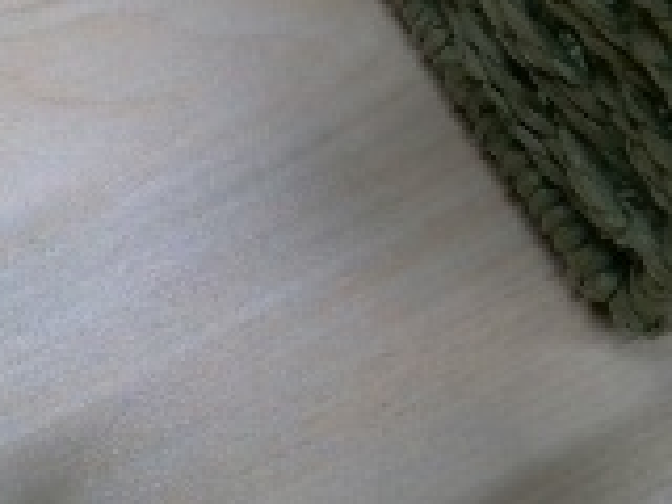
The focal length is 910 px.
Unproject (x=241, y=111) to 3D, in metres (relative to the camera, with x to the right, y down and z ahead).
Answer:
(-0.015, -0.022, 0.139)

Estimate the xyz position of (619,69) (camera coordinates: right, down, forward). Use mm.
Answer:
(31, -20, 102)

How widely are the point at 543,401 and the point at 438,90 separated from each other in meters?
0.050

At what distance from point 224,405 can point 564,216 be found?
2.06 inches

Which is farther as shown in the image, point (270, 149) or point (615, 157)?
point (270, 149)

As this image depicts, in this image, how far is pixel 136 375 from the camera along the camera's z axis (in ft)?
0.397

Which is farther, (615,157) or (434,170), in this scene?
(434,170)

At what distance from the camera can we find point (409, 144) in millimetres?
139

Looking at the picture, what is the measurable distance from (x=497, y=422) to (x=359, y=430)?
0.019 metres

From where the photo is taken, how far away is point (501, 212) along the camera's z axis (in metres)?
0.136

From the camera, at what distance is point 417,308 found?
0.129 m

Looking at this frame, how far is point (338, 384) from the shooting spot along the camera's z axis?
0.403 feet

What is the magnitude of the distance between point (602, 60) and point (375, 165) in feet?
0.137

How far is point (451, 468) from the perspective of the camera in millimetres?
120

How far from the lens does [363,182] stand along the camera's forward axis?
0.136 meters

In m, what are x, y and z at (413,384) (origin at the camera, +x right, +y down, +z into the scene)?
(0.010, 0.018, 0.124)

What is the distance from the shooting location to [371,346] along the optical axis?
0.412ft

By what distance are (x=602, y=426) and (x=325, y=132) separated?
5.8cm

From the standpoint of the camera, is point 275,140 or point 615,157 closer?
point 615,157

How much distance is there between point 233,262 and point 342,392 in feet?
0.079

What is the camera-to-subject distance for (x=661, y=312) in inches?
4.58
